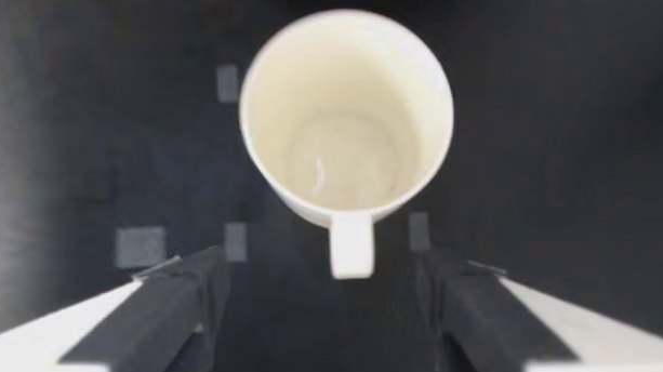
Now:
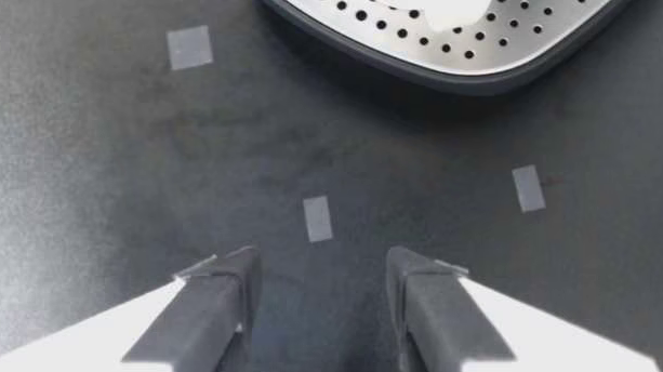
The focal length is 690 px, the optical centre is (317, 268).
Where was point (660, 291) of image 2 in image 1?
[500, 167]
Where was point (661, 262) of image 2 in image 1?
[504, 143]
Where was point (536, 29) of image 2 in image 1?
out of view
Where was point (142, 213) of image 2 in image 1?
[74, 63]
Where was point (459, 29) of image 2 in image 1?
out of view
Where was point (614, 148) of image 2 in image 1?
[479, 46]
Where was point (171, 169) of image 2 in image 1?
[103, 27]
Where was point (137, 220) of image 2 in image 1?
[70, 68]
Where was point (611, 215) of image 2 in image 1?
[469, 102]
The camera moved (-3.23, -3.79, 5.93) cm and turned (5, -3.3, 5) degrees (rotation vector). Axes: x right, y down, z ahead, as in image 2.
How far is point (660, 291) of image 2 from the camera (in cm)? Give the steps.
Match in image 1: (500, 167)
Lens distortion: small
With the camera's turn undone = (500, 167) rotated by (-5, 3.3, -5) degrees = (534, 209)
Parallax in x = 534 − 660 = -126 px
Pixels from centre = 534 − 317 = 217 px
Depth = (focal length × move right − pixels from centre × move ahead) ÷ parallax = (690 × (-3.23) − 217 × 5.93) ÷ (-126) = (-2228.7 − 1286.81) ÷ (-126) = -3515.51 ÷ (-126) = 27.9 cm
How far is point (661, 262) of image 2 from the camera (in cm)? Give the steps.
Match in image 1: (504, 143)
Lens distortion: small
With the camera's turn undone = (504, 143) rotated by (-5, 3.3, -5) degrees = (535, 185)
Parallax in x = 535 − 661 = -126 px
Pixels from centre = 535 − 317 = 218 px
Depth = (focal length × move right − pixels from centre × move ahead) ÷ parallax = (690 × (-3.23) − 218 × 5.93) ÷ (-126) = (-2228.7 − 1292.74) ÷ (-126) = -3521.44 ÷ (-126) = 27.9 cm
